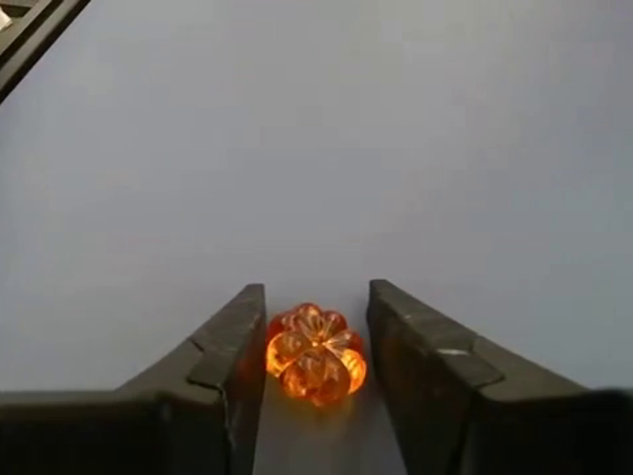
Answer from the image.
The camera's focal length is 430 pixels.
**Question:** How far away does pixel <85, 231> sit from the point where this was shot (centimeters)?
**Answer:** The depth is 12 cm.

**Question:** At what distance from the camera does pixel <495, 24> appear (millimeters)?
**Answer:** 180 mm from the camera.

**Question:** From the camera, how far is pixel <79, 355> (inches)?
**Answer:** 4 in from the camera.

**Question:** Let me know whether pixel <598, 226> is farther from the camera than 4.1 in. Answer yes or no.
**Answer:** yes

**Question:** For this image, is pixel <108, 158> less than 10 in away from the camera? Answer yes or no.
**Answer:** yes

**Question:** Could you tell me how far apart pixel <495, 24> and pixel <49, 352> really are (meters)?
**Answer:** Looks like 0.20 m.

